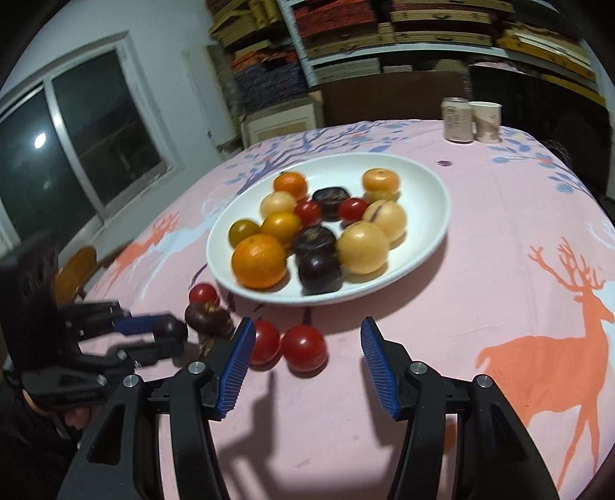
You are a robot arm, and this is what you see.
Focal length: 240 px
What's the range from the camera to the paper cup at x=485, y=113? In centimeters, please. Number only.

29.2

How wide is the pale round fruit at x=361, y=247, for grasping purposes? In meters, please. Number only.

0.038

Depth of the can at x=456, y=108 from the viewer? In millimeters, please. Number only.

314

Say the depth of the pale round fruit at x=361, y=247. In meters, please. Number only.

0.163

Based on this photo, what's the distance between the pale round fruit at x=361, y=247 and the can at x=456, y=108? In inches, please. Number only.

15.7

